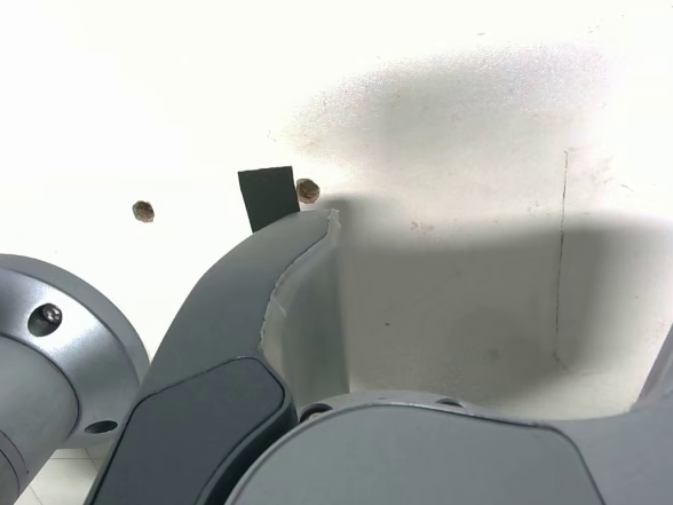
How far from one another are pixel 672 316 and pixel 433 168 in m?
0.11

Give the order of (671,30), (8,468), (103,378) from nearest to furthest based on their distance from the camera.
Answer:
1. (671,30)
2. (8,468)
3. (103,378)

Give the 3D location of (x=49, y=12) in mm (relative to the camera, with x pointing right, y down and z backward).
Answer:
(-92, -77, -141)

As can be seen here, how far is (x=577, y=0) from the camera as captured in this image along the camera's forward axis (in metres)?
0.13

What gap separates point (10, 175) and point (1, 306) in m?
0.05

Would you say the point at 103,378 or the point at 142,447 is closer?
the point at 142,447

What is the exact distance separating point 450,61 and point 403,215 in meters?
0.05

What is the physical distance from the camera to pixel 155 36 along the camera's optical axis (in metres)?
0.14

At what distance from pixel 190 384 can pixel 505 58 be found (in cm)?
12.6

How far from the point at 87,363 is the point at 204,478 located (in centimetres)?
15.6

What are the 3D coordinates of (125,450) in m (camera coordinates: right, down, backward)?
(-0.031, 0.029, -0.064)

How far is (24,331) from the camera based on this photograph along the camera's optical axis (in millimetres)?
178

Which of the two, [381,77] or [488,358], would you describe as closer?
[381,77]

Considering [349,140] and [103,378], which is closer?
[349,140]

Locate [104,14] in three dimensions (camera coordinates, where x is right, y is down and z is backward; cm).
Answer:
(-7.3, -7.5, -14.0)

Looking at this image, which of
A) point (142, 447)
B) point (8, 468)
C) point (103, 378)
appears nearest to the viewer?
point (142, 447)

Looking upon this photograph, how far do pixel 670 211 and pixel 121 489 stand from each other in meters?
0.17

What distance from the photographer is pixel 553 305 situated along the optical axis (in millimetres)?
172

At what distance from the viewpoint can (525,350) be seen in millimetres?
182

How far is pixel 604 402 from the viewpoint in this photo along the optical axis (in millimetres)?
191

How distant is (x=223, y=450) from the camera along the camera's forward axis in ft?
0.21

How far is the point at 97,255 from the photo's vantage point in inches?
7.14

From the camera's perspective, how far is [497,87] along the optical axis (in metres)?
0.14
